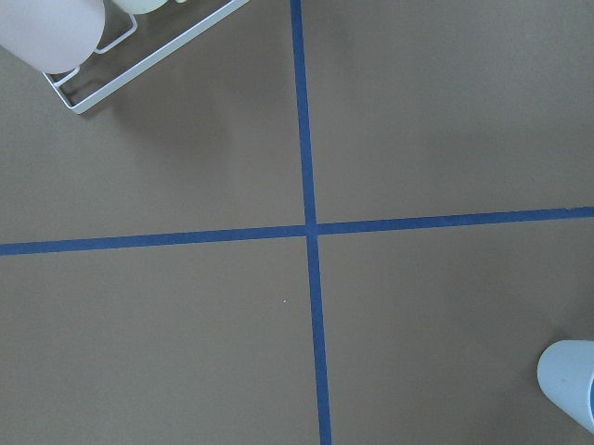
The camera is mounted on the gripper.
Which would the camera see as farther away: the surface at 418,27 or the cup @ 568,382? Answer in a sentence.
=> Of the surface at 418,27 and the cup @ 568,382, the one farther from the camera is the surface at 418,27.
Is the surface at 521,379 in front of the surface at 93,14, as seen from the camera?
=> no
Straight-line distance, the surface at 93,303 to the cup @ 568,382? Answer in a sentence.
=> As the crow flies, the surface at 93,303 to the cup @ 568,382 is 16.0 inches.
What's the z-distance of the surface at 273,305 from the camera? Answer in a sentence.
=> From the lens, the surface at 273,305 is about 15.1 inches away.
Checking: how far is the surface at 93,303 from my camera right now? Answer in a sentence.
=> From where the picture was taken, the surface at 93,303 is about 15.1 inches away.
